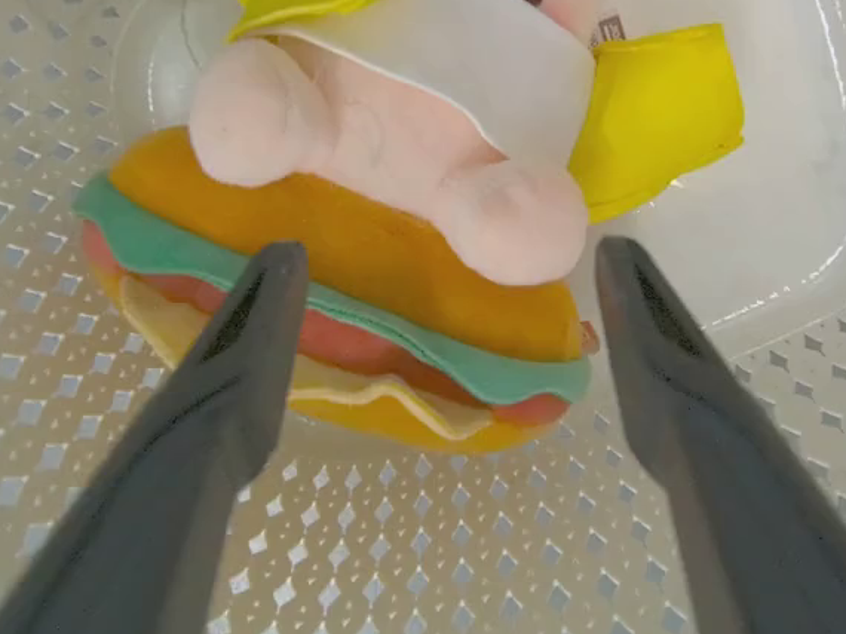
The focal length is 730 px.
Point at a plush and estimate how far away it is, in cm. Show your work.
Pixel: (398, 79)
Opposite edges: (234, 31), (590, 91)
Size in pixels = sqrt((590 - 234)^2 + (91 - 31)^2) = 361 px
True size: about 9.4 cm
Distance = focal length * true size / size in pixels = 730 * 9.4 / 361 = 19.0 cm
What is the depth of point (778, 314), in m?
0.26
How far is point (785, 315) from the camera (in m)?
0.25
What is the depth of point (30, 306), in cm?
18.5
